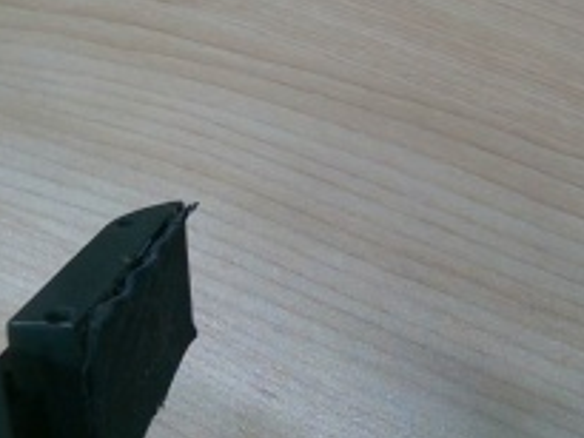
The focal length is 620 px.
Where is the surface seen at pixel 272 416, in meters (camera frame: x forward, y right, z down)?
(0.134, -0.004, 0.042)

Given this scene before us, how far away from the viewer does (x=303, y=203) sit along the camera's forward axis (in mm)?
161

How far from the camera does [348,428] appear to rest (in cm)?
13.1

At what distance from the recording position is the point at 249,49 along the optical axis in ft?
0.629

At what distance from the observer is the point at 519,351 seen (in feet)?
0.448

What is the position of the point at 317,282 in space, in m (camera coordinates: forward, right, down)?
(0.149, 0.006, 0.015)

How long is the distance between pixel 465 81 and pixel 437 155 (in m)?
0.030

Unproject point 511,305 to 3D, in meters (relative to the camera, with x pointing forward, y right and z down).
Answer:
(0.142, 0.052, 0.021)

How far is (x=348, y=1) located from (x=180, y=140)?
0.075 m

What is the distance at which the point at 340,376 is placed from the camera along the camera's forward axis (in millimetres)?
137

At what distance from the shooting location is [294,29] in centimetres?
19.5

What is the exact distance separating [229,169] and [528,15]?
0.363 ft

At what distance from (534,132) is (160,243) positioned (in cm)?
12.1

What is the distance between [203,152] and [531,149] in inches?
3.56

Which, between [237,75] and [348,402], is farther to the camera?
[237,75]

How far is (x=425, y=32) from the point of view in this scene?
0.192 meters

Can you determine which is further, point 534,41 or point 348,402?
point 534,41

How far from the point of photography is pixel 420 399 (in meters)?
0.133

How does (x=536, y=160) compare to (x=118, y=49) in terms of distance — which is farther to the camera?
(x=118, y=49)

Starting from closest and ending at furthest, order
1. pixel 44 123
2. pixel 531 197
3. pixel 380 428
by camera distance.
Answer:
pixel 380 428 → pixel 531 197 → pixel 44 123

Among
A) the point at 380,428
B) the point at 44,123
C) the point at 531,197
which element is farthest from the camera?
the point at 44,123

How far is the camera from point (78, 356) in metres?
0.068

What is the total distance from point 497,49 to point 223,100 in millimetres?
86
